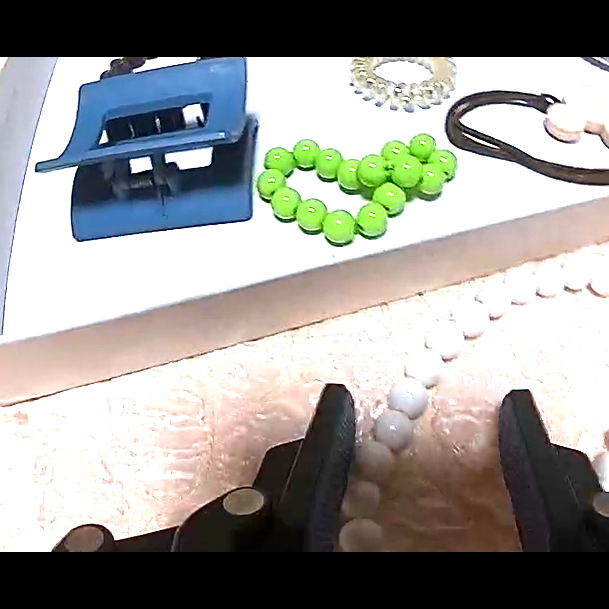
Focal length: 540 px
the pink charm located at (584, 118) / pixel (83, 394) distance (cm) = 18.9
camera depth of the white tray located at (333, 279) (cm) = 12.3
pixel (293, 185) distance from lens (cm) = 17.0
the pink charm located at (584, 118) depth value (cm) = 16.8
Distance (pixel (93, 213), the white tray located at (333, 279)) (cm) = 8.9
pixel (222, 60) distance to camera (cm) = 16.4
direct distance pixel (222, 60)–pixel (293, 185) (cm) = 4.9
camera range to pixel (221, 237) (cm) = 16.2
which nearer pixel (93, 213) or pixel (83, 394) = pixel (83, 394)
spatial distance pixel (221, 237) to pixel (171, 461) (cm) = 6.8
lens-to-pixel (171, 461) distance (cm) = 12.7
